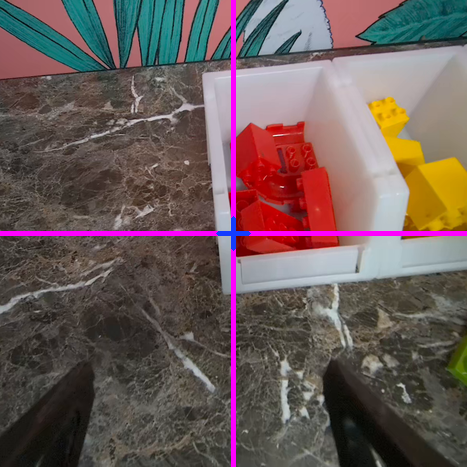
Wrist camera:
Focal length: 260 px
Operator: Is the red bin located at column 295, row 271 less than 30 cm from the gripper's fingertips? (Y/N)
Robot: Y
